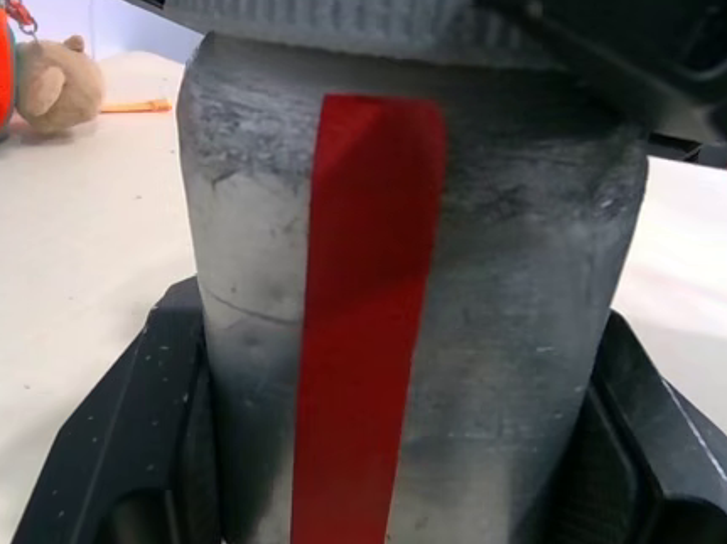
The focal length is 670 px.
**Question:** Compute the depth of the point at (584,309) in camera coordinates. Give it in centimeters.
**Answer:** Approx. 6.3cm.

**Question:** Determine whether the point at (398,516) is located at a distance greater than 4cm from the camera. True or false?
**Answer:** True.

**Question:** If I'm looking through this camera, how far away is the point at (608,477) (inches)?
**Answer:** Approx. 2.6in.

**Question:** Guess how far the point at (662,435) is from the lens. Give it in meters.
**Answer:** Approx. 0.064m.

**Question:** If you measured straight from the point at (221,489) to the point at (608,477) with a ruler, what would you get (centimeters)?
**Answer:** Approx. 4.1cm.

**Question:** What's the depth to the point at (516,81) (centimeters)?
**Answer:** Approx. 5.6cm.

